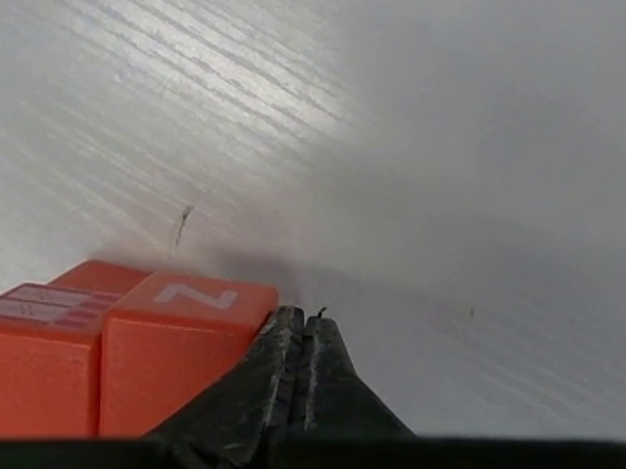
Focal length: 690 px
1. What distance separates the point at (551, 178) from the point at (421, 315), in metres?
Approx. 0.049 metres.
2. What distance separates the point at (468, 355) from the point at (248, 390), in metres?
Approx. 0.103 metres.
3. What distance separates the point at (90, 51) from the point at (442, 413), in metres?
Approx. 0.134 metres.
